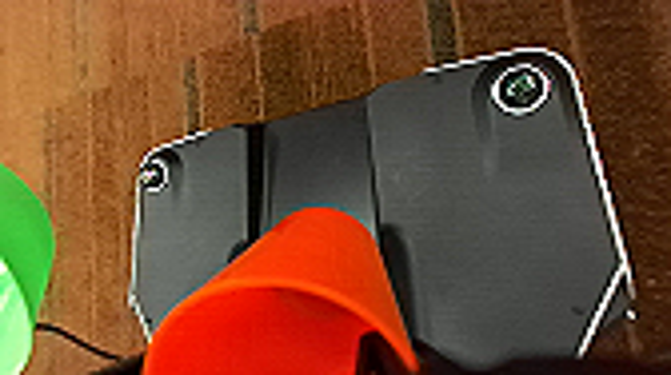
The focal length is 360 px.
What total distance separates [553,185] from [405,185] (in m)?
0.160

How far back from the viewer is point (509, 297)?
400mm

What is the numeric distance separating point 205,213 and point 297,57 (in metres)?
0.437

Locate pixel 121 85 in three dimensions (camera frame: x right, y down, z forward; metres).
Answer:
(-0.596, -0.285, 1.010)

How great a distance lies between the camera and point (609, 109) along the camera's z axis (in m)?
0.591

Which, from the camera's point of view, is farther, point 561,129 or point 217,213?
point 217,213

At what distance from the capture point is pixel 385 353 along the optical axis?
0.298ft

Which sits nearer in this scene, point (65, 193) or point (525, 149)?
point (525, 149)

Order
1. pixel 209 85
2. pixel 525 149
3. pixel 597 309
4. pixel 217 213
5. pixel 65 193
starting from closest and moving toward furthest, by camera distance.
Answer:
pixel 597 309
pixel 525 149
pixel 217 213
pixel 209 85
pixel 65 193

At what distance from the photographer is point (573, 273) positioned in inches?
14.79

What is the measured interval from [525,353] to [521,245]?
4.36 inches

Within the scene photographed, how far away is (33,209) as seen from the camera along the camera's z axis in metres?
0.198

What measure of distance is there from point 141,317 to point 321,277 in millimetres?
572

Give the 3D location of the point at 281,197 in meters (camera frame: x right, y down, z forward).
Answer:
(-0.076, 0.015, 0.518)

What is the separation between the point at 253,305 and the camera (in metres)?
0.131

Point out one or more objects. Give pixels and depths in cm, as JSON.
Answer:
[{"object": "orange bowl", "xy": [285, 301], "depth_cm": 13.9}]

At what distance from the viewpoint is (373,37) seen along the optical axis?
0.745m

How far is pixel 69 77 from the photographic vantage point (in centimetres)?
109.4
